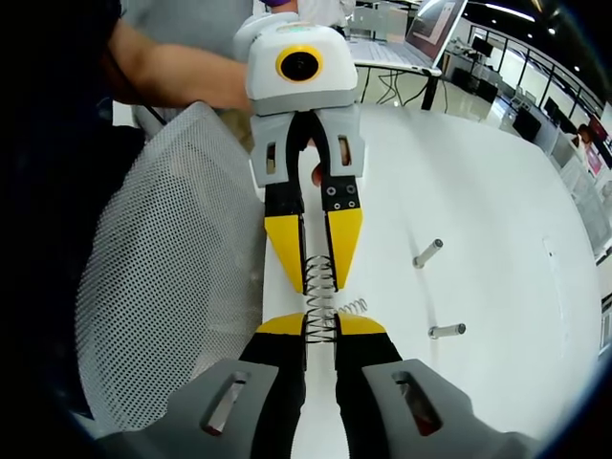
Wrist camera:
### In this picture, how far from the camera is pixel 441,327, in metres? Digits only.
0.170

### Which would the camera see as farther away: pixel 353,136 or pixel 227,97?
pixel 227,97

### How far from the camera would you say pixel 420,159 is, in metres? Digits only.
0.338

### What's the 3D distance pixel 420,159 to pixel 441,327, in metres? Digits only.
0.300

### Pixel 193,345 or pixel 369,263: which one is farther away from the camera?
pixel 369,263

